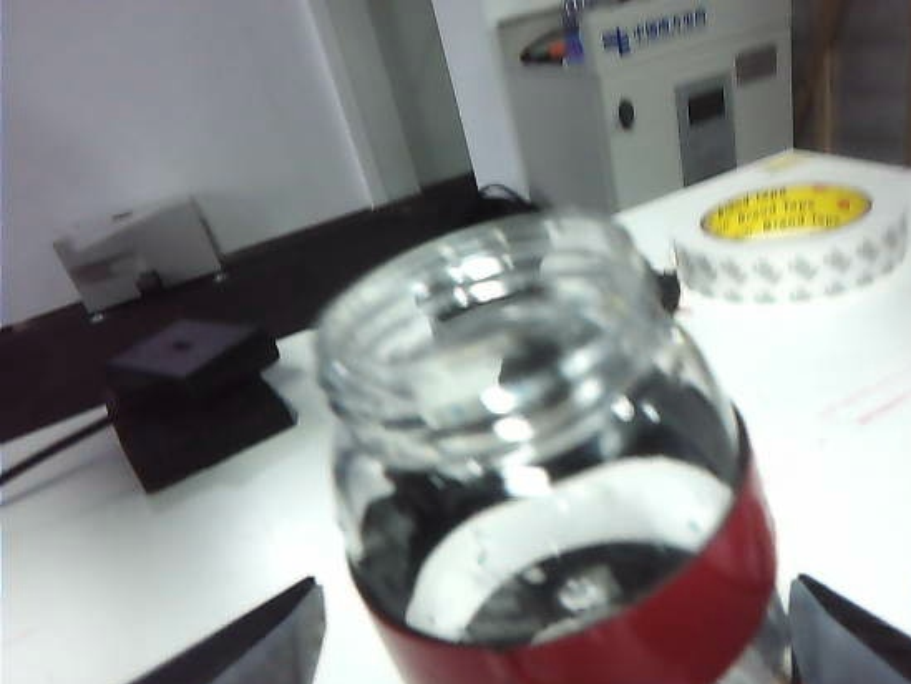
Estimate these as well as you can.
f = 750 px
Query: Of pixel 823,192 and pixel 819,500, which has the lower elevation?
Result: pixel 819,500
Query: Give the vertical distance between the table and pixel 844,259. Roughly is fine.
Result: 17 millimetres
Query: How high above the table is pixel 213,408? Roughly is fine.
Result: 15 millimetres
